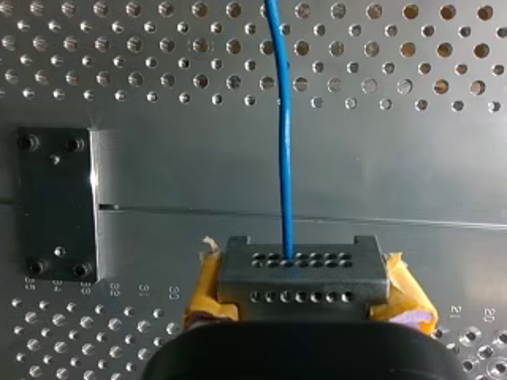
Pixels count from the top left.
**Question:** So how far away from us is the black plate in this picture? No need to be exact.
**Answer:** 306 millimeters

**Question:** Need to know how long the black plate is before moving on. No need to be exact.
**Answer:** 98 millimeters

